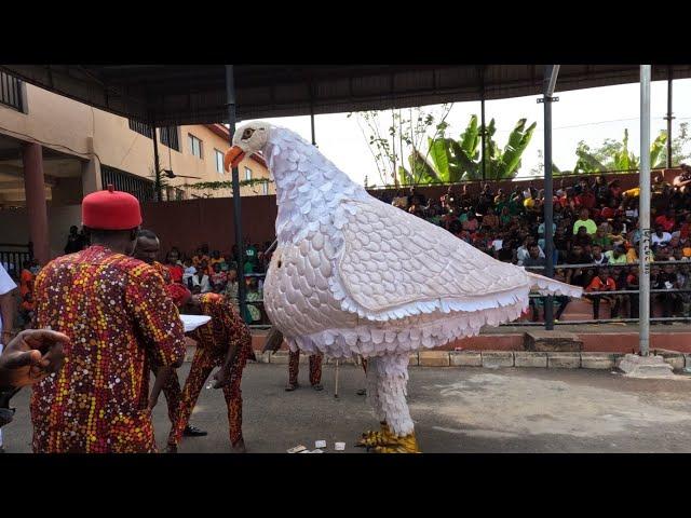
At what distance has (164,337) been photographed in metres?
1.63

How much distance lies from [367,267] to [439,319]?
53 centimetres

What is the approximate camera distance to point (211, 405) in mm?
4582

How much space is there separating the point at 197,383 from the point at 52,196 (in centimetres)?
1240

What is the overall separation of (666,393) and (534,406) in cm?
133

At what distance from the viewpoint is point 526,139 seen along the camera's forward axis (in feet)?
41.7

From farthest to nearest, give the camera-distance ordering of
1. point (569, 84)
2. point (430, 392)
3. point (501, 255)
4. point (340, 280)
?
point (569, 84), point (501, 255), point (430, 392), point (340, 280)

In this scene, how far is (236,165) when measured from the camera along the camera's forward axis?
3.47 meters

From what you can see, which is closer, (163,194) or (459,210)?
(459,210)

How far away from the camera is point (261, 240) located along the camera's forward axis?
36.0ft

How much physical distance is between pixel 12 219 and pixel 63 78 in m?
4.85

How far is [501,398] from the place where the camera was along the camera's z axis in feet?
14.6

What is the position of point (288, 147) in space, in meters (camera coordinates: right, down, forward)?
(-0.34, -0.67, 2.86)

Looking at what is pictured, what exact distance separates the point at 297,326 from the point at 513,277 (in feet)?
4.22

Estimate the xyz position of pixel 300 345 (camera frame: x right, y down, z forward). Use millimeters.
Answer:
(-263, 511, 2795)

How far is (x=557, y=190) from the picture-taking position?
1035 centimetres

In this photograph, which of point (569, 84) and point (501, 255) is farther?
point (569, 84)

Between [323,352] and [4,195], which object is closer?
[323,352]

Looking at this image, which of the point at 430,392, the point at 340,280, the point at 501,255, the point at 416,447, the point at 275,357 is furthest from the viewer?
the point at 501,255

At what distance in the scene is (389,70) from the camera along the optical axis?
9.41 m

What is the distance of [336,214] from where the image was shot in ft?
8.76

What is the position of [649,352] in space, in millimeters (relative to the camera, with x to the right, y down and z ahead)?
(3322, 1021, 5195)

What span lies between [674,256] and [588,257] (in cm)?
117
